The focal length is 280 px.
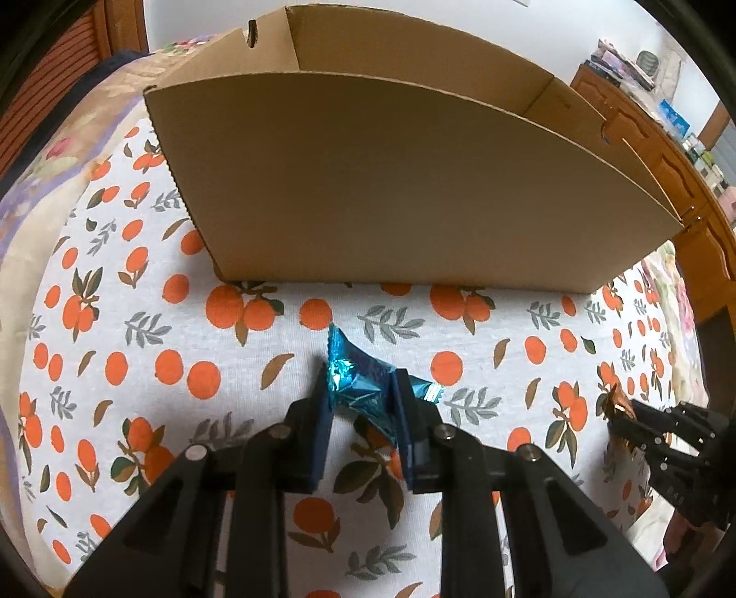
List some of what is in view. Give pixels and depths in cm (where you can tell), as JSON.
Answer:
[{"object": "orange-print cloth", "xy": [138, 368], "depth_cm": 12.4}, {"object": "copper packet", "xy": [619, 405]}, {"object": "shiny blue snack packet", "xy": [359, 382], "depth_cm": 10.6}, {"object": "open cardboard box", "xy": [405, 184], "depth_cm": 9.4}]

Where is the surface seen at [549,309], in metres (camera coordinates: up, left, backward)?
(-0.003, -0.146, -0.191)

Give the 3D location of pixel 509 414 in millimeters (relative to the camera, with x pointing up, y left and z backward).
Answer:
(-68, -90, -151)

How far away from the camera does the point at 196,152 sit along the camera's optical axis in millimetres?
70

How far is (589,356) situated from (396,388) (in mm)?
194

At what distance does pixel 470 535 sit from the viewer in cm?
3.8

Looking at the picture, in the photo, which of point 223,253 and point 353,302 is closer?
point 223,253

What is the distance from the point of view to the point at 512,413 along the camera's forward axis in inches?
5.97

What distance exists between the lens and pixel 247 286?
0.158 m

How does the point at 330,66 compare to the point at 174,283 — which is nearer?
the point at 174,283

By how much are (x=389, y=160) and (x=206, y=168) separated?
0.062m

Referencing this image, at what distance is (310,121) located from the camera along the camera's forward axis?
0.067 m

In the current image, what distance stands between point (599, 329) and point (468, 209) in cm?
20.5

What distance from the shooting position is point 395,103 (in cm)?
6.2

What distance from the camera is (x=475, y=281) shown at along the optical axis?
173 mm

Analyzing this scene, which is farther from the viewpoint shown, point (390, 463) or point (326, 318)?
point (326, 318)

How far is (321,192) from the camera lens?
0.096 m

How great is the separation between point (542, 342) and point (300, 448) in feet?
0.601
